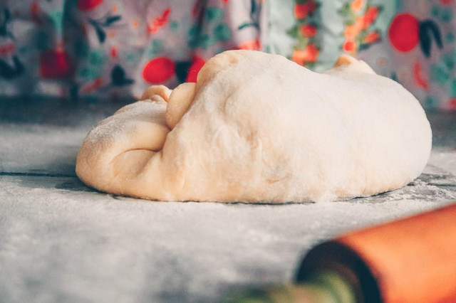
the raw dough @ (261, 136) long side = 24.0 cm
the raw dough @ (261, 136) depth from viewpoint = 51.2 cm
